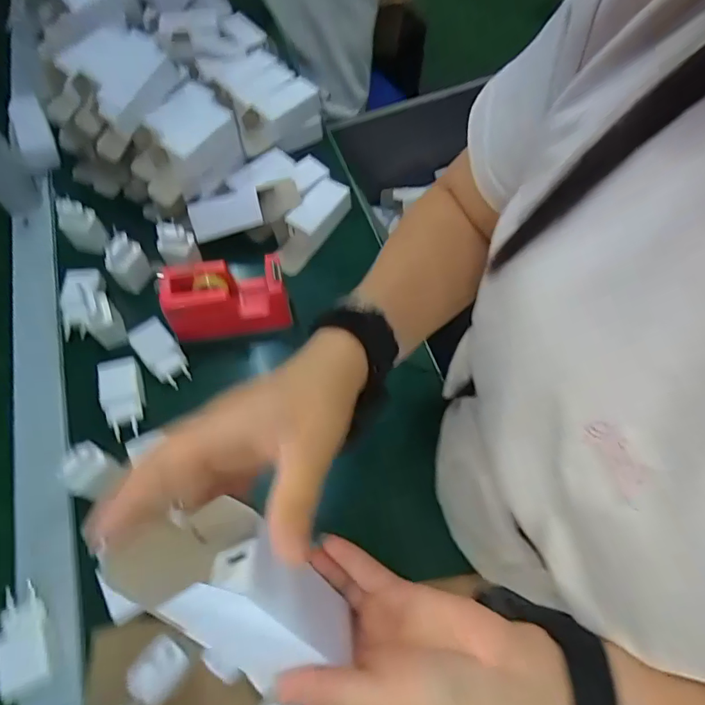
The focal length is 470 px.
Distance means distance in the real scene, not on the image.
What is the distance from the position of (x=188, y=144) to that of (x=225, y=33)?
32.3 cm

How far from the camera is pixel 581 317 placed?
19.4 centimetres

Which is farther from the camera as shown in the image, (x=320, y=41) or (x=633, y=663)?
(x=320, y=41)

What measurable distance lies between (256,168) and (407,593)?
546mm

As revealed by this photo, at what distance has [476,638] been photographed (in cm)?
24.0

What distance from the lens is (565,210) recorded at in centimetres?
19.8

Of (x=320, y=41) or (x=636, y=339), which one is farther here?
(x=320, y=41)

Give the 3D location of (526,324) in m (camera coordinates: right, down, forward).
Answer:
(0.081, -0.013, 0.220)

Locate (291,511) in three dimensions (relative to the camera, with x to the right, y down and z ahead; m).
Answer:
(-0.027, 0.070, 0.207)

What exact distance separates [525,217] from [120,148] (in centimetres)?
53.1

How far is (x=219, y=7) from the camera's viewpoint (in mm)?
780

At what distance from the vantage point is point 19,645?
38.9cm

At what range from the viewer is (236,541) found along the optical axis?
23.6 cm

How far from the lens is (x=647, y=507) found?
18.6cm

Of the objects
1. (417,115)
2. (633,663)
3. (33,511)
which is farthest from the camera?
(417,115)

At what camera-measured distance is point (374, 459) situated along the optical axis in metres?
0.478

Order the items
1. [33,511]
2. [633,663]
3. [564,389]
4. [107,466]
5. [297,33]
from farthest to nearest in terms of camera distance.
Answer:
1. [297,33]
2. [33,511]
3. [107,466]
4. [633,663]
5. [564,389]

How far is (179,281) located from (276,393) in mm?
318

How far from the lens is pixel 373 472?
0.474 metres

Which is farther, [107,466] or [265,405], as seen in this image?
[107,466]

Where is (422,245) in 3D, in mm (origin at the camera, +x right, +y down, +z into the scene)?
(50, -76, 333)

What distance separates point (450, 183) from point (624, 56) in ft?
0.599

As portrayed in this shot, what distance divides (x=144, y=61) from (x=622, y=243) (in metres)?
0.715
